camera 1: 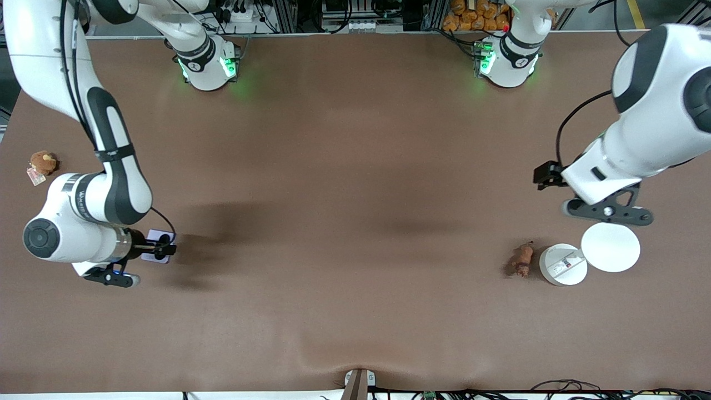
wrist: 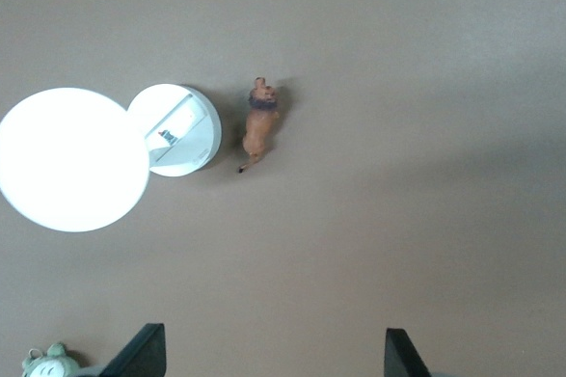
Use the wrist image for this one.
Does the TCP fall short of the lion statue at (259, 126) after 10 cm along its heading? yep
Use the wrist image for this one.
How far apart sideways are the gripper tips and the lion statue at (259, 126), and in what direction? Measured sideways from the fingers, the position of the lion statue at (259, 126) is 3.7 cm to the left.
